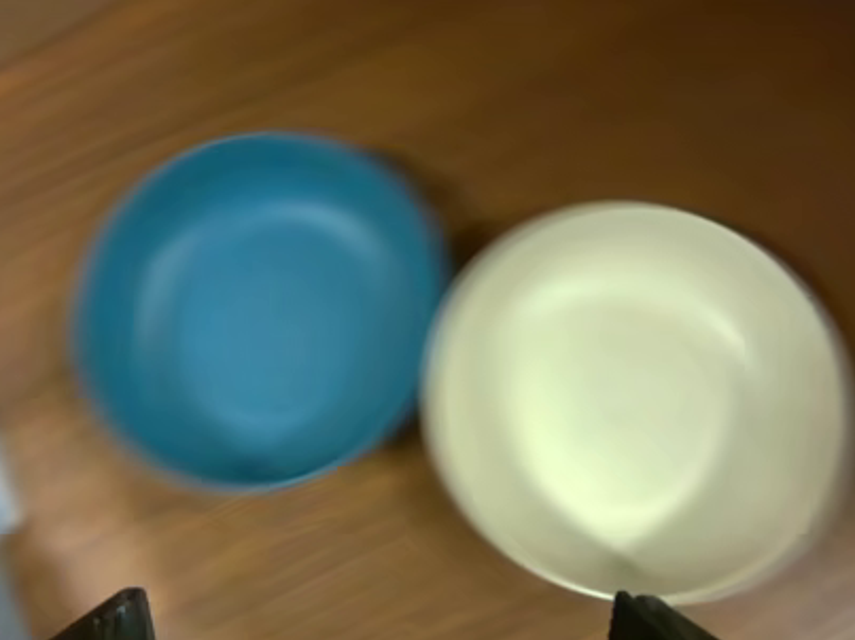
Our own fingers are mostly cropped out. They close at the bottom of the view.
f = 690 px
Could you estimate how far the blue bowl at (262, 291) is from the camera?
42.4 cm.
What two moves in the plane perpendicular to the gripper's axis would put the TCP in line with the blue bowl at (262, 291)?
Left by 8.6 cm, then down by 6.0 cm.
